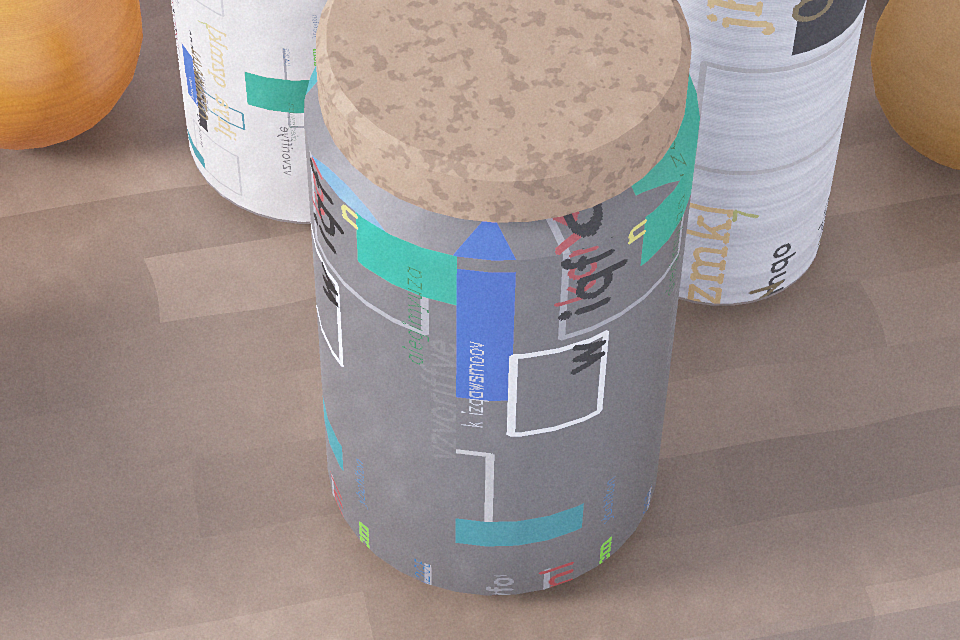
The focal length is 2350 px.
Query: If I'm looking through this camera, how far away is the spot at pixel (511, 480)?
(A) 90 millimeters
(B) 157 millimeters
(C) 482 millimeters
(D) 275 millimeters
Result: (C) 482 millimeters
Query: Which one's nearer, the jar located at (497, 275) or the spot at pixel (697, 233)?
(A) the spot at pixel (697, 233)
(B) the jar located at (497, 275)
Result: (B) the jar located at (497, 275)
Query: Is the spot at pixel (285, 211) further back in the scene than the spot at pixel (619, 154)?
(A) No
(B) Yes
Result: (B) Yes
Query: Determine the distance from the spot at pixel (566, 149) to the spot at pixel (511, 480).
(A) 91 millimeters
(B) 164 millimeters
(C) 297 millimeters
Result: (A) 91 millimeters
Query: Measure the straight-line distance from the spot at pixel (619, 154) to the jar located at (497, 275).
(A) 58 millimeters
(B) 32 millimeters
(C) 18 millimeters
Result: (B) 32 millimeters
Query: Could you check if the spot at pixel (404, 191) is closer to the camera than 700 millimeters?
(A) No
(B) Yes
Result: (B) Yes
